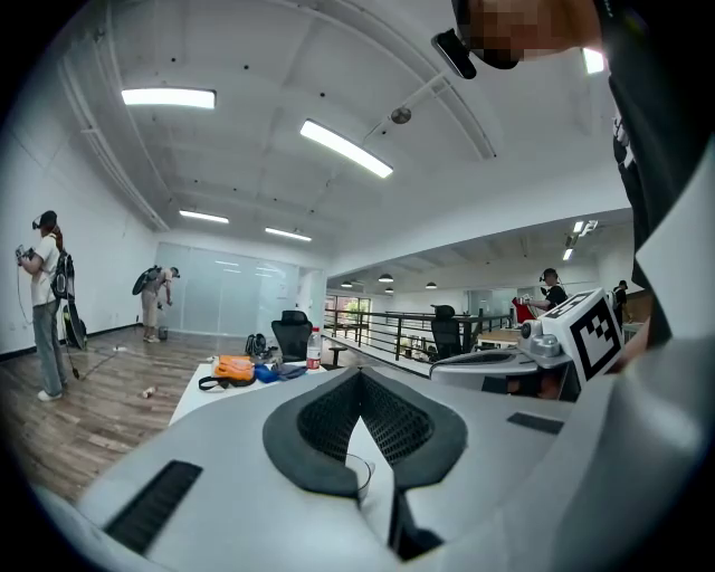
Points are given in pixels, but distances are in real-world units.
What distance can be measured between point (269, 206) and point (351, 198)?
2.193 m

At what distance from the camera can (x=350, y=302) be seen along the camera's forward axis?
551.3 centimetres

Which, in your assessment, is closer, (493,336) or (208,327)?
(493,336)

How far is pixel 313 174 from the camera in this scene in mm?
3120

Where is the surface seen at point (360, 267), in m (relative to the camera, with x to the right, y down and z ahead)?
(0.018, -0.429, 4.320)

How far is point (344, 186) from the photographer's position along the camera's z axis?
3396 millimetres

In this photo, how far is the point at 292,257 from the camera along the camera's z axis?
516.6 centimetres

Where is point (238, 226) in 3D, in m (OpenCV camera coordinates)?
(-3.611, -1.732, 4.259)

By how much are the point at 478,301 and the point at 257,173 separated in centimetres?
739.2

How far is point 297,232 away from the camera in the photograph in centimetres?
411.9

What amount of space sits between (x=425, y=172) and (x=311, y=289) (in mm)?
4726

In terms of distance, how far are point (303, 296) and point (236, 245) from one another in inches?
104.01

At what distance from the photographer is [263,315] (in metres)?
4.457

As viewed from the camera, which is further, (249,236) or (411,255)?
(249,236)

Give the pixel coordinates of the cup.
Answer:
(359,477)

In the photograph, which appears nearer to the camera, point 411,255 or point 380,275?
point 411,255

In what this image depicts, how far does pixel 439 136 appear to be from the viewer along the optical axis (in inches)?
74.98

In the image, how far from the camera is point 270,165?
278.8 centimetres
